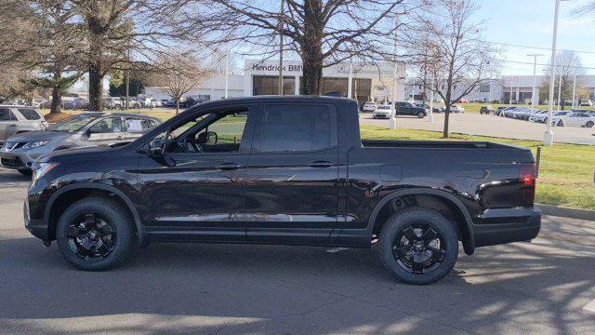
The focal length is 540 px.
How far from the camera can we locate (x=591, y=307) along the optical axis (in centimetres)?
507

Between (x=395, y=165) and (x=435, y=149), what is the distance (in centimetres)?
48

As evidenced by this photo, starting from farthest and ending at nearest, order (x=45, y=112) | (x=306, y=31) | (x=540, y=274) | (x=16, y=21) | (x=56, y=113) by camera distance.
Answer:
(x=45, y=112) → (x=56, y=113) → (x=16, y=21) → (x=306, y=31) → (x=540, y=274)

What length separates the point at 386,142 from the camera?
6.84 m

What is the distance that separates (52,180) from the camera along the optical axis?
561 cm

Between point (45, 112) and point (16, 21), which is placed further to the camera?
point (45, 112)

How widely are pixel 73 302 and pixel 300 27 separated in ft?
31.9

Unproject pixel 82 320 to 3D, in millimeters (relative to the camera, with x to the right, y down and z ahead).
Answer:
(-1765, 1254, 4422)

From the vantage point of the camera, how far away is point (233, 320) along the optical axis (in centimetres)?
449

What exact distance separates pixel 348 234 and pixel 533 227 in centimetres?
188

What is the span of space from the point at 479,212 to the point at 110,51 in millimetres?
19720

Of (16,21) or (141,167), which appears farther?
(16,21)

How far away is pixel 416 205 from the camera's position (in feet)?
18.5

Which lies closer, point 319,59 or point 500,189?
point 500,189

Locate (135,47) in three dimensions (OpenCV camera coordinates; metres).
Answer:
(-6.58, -4.85, 21.88)

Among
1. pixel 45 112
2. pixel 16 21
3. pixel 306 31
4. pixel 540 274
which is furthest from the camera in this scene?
pixel 45 112

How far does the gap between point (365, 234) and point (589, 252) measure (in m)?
3.69

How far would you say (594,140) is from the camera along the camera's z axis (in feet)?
106

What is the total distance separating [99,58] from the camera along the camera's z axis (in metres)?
21.2

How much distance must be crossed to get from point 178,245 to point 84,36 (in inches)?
655

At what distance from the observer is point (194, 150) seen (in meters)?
5.80

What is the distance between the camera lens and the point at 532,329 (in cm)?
450

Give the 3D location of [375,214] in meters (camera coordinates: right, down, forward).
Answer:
(0.78, 0.47, 5.41)
